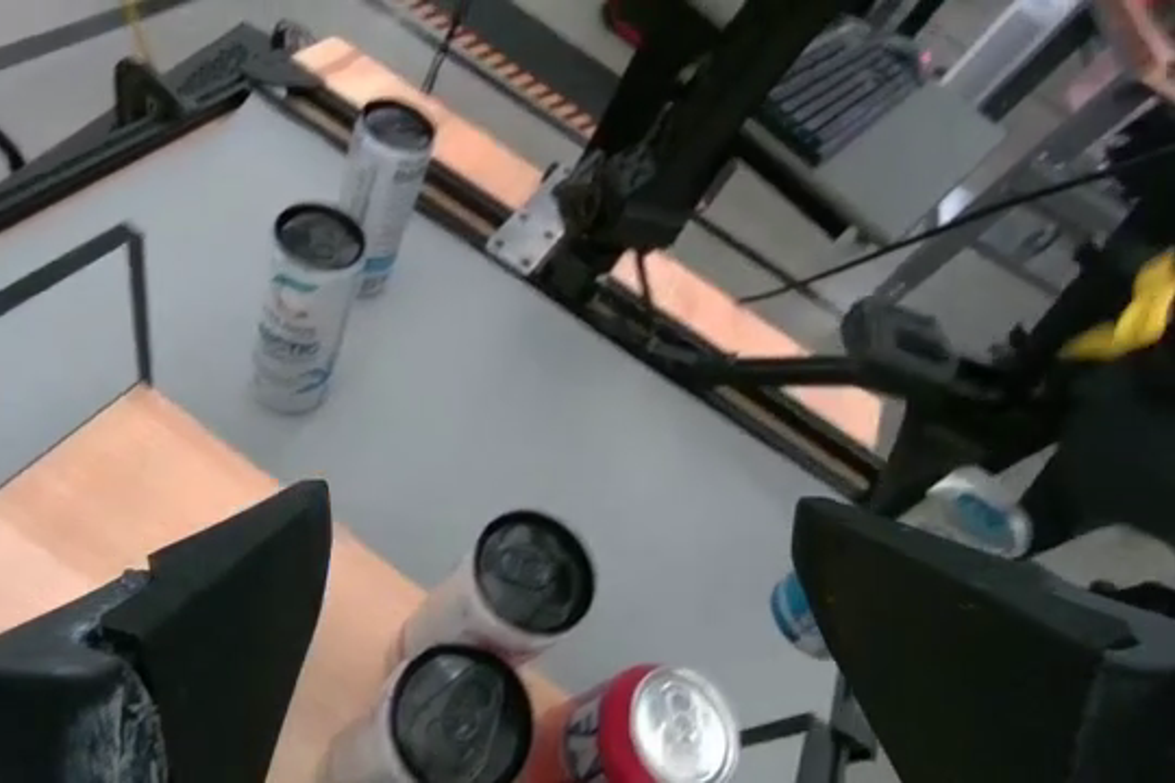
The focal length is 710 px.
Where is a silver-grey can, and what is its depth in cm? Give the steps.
Pixel: (392, 133)
Opposite edges: (342, 185), (412, 208)
Size in pixels = √((412 - 342)² + (208 - 185)²) = 74 px
Physical size ≈ 5.4 cm
Depth = focal length × physical size / size in pixels = 710 × 5.4 / 74 = 51.8 cm
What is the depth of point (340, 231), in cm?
42.2
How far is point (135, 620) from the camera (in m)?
0.064
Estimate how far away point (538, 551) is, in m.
0.294
